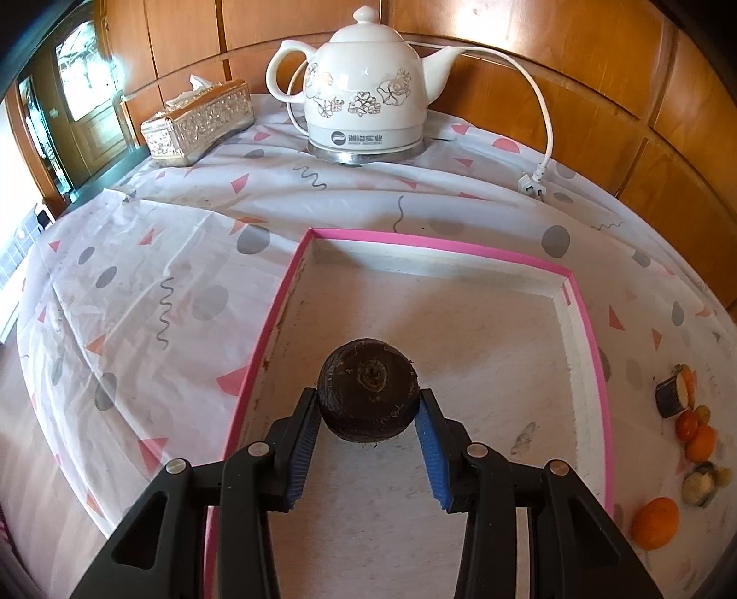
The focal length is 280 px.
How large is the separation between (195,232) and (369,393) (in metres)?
0.229

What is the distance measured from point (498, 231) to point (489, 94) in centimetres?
24.6

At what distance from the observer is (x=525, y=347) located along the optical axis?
0.528ft

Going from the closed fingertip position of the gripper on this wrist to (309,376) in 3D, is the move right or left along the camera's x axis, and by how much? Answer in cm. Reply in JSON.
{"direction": "left", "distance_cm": 3.1}

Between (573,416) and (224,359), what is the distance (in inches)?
8.73

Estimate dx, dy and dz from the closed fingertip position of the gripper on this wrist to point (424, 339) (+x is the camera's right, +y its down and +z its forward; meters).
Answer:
(0.035, -0.024, 0.034)

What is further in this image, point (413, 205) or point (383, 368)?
point (413, 205)

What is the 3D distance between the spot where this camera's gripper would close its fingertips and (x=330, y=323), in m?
0.055

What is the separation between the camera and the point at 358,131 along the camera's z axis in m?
0.254

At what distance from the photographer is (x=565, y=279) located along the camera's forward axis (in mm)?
161

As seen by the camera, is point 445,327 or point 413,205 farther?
point 413,205

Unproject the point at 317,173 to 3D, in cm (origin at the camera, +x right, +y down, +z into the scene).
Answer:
(-4.9, -15.0, 25.7)

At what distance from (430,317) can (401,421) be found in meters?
0.084

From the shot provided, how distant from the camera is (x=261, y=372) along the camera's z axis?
0.133 meters

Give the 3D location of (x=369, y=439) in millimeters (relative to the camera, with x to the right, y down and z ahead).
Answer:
(1, 47, 105)

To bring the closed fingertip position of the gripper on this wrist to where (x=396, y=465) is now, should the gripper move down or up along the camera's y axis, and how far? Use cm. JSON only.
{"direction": "down", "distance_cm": 3.6}

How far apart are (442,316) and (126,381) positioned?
22.4 cm

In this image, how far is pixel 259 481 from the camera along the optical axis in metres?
0.063

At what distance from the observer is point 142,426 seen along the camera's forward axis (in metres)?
0.129

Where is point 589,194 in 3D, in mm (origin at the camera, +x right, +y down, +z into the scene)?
(307, -174, 269)

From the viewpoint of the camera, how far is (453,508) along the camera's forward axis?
0.060 meters

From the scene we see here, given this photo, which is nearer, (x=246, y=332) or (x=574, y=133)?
(x=246, y=332)

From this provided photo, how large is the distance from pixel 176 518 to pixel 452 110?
0.478 metres

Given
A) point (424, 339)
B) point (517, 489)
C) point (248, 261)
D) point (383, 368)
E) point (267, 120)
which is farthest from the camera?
point (267, 120)

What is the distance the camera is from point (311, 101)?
0.794 feet

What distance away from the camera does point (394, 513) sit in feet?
0.369

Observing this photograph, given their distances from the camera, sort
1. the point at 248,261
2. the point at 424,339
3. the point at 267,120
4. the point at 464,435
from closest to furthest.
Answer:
the point at 464,435
the point at 424,339
the point at 248,261
the point at 267,120
